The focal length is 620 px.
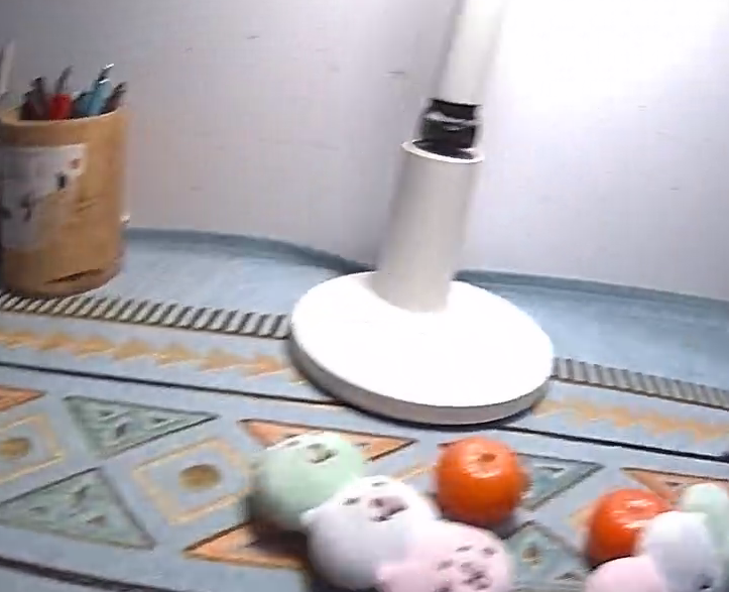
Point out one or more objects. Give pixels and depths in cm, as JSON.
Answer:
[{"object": "pen cup", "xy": [64, 198], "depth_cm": 37.0}]

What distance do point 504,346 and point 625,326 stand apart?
0.472ft

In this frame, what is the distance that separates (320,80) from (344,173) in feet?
0.23

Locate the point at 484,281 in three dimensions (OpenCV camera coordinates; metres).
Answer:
(0.090, -0.012, 0.467)

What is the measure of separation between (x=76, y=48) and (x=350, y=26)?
0.21 m

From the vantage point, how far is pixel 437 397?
31.1 cm

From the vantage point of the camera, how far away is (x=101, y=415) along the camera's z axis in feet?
0.96

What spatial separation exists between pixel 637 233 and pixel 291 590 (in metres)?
0.36

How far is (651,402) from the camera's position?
1.194ft

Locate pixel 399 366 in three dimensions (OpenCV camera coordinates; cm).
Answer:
(1.9, 3.8, 33.2)

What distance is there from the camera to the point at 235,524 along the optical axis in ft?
0.79

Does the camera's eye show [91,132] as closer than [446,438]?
No

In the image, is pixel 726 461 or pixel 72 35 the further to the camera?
pixel 72 35

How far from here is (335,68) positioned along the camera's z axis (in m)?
0.42

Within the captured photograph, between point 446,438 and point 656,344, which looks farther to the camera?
point 656,344

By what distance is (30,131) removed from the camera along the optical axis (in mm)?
347

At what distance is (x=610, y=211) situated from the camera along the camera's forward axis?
1.429 ft

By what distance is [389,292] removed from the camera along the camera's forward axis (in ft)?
1.29
